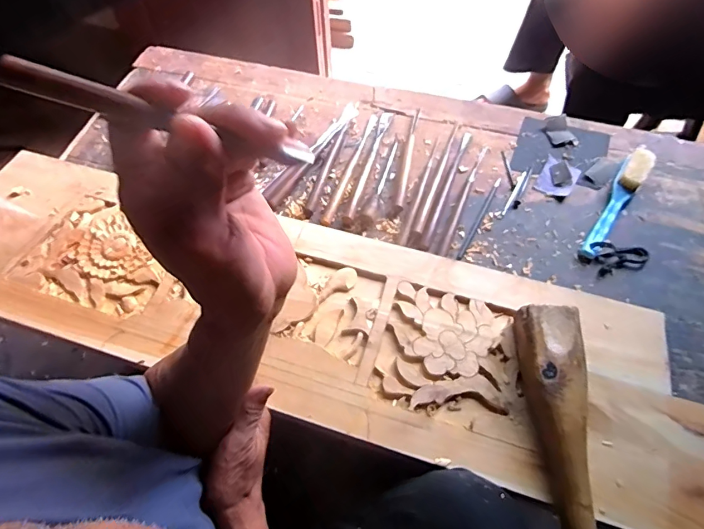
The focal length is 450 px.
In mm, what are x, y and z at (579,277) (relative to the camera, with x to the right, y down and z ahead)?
(323, 18, 641)

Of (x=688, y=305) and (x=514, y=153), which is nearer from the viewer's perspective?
(x=688, y=305)

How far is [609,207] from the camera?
0.692 m

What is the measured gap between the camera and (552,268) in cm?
65.3

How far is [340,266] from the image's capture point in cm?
60.6

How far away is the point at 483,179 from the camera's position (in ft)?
2.415

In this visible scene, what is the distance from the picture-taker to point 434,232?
2.245 feet

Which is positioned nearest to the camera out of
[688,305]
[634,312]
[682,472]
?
[682,472]

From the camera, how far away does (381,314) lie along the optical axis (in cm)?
56.5

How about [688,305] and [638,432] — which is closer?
[638,432]

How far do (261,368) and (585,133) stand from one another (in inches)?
26.45

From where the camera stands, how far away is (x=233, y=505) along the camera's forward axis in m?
0.394

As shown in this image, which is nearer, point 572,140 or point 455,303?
point 455,303

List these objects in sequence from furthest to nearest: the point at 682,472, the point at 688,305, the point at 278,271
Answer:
the point at 688,305
the point at 682,472
the point at 278,271

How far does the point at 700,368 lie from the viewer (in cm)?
57.1

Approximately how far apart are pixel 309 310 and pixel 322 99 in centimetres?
46.5

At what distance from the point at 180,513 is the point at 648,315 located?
549 mm

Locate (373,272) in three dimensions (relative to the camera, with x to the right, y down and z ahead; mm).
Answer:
(28, 10, 597)

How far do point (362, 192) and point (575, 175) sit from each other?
1.127 feet

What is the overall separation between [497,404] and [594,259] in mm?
285

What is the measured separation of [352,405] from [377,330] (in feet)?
0.312

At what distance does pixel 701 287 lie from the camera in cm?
63.0

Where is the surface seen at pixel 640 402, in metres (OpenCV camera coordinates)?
(0.326, 0.155, 0.512)
